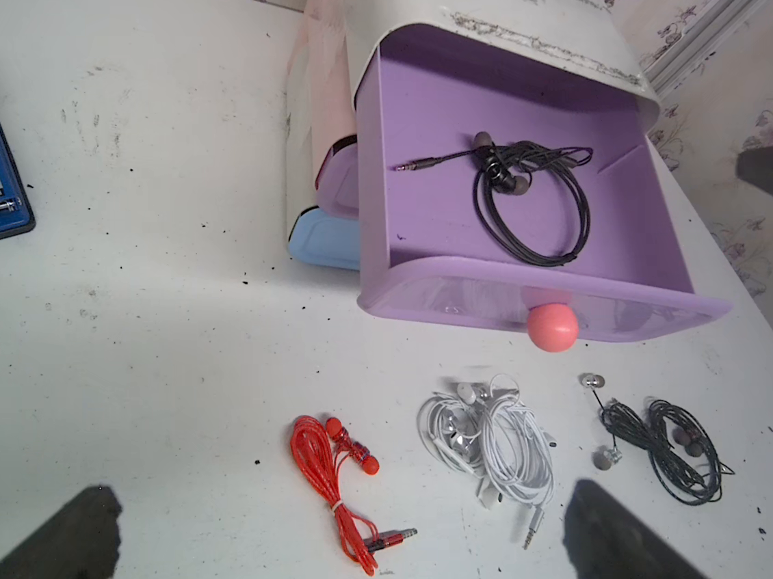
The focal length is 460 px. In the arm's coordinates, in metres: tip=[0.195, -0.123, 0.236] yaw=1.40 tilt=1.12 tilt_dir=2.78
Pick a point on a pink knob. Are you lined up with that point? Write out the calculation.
Pink knob: at (553, 322)
Spot straight below the gripper: (200, 562)
Error right in the picture ~ 0.131 m
Error up in the picture ~ 0.087 m
Picture right, in the arm's axes = (cos(yaw), sin(yaw)) = (cos(1.40), sin(1.40)) = (0.170, 0.985)
Picture up, in the arm's axes = (-sin(yaw), cos(yaw)) = (-0.985, 0.170)
Move = error right * picture right + error up * picture up = 0.131 * (0.170, 0.985) + 0.087 * (-0.985, 0.170) = (-0.063, 0.144) m
Target = tip + move = (0.195, -0.123) + (-0.063, 0.144) = (0.132, 0.021) m
Distance to move = sqrt((-0.063)**2 + 0.144**2) = 0.157 m
Lined up (within 0.02 m)? 0.157 >= 0.02, so no
